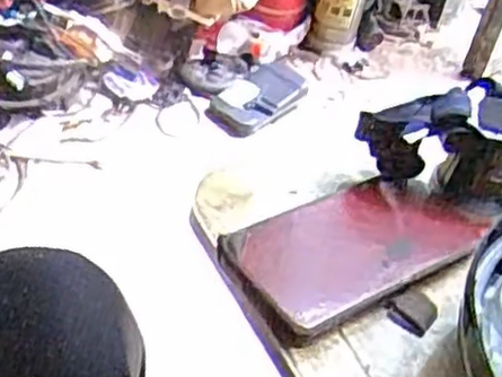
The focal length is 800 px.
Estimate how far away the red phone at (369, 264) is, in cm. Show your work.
Edge pixels: (284, 323), (488, 221)
True size parallel to the image plane ≈ 14.3 cm
Size in pixels = √((488 − 284)² + (323 − 221)²) = 228 px
Depth = focal length × true size / size in pixels = 800 × 14.3 / 228 = 50.2 cm
